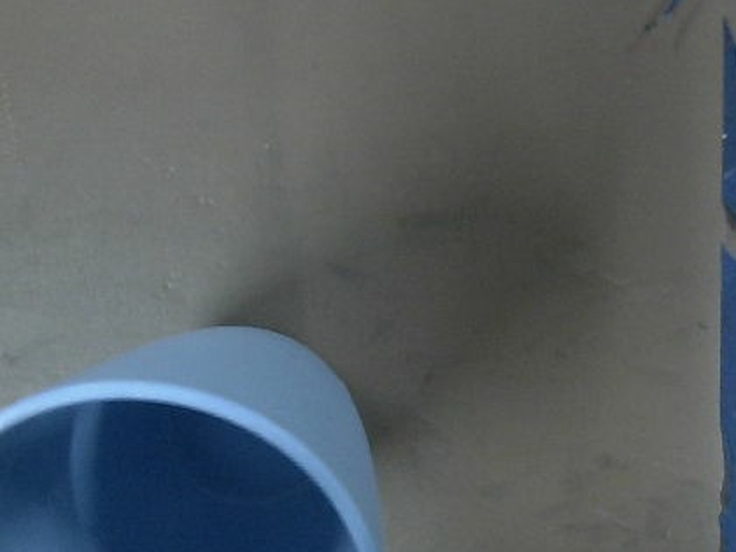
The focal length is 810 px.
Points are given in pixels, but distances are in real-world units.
Q: The spot at pixel (530, 265) is how far from the spot at pixel (240, 276)? No need to be exact.
A: 8 cm
Q: how far away is the spot at pixel (530, 265) from the camera in this shot
No need to be exact.
A: 22 cm
Q: Please verify whether the lens is less than 40 cm from the spot at pixel (605, 290).
A: Yes
Q: What's the z-distance of the spot at pixel (2, 170) from the camera? No need to be exact.
A: 22 cm
Q: please estimate depth for the spot at pixel (593, 454)
No need to be exact.
A: 23 cm
Q: What distance separates the spot at pixel (598, 42) from the spot at pixel (211, 102)? No need to be exact.
A: 10 cm
Q: What's the camera depth reading for the spot at pixel (598, 42)? No need to be exact.
A: 21 cm
